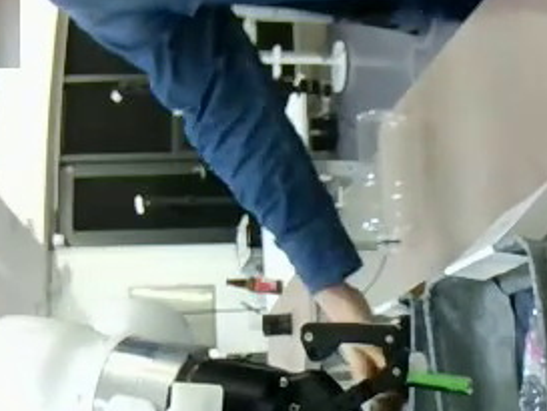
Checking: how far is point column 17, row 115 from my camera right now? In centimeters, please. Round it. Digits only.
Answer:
526
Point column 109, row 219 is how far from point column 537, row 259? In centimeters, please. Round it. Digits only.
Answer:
501
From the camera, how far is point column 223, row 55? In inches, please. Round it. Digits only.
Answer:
34
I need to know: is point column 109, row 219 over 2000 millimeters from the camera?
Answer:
yep
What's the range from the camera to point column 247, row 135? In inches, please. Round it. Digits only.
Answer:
34
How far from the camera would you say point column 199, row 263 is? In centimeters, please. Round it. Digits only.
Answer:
512
